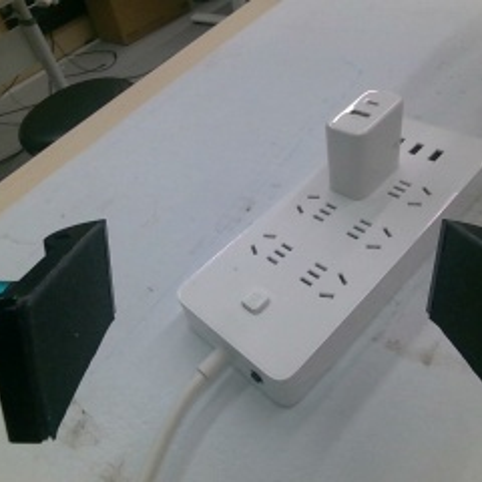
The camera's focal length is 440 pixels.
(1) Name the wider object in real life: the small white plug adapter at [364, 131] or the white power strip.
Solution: The white power strip
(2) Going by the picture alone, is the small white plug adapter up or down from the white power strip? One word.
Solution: Up
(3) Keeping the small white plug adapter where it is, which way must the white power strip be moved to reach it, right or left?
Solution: Right
